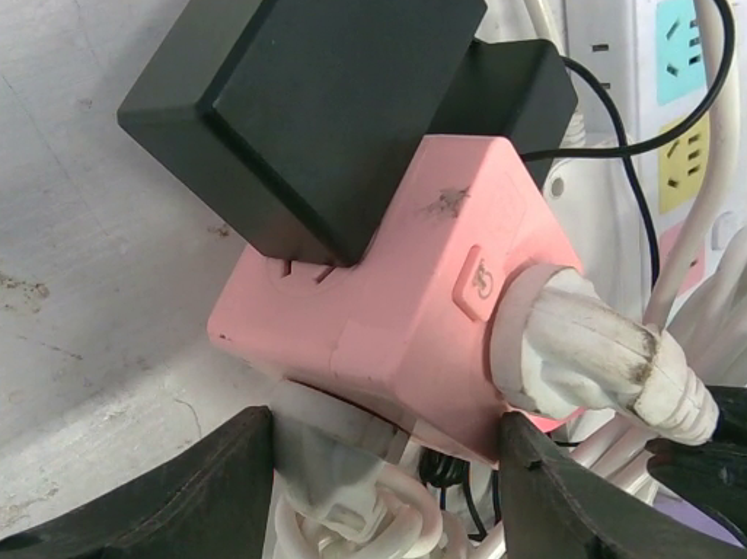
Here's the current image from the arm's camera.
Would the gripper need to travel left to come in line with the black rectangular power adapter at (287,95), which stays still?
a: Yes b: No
a

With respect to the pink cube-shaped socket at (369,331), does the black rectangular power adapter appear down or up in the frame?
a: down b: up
b

